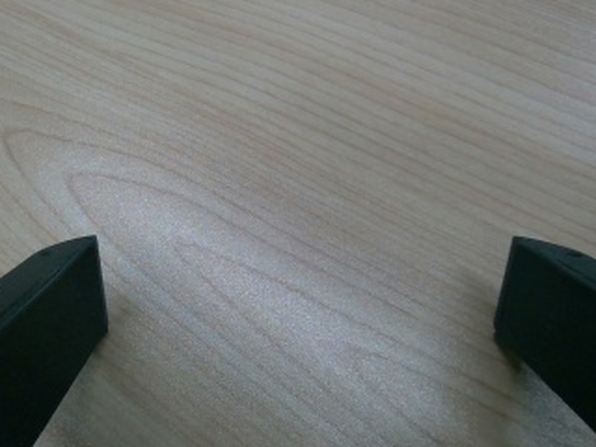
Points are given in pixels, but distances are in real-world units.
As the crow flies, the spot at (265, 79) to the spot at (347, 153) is 3.8 cm.
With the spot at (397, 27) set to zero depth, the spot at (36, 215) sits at -4.2 cm.
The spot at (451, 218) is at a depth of 11.2 cm.
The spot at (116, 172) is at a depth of 11.1 cm.
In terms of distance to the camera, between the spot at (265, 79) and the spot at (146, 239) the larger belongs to the spot at (265, 79).
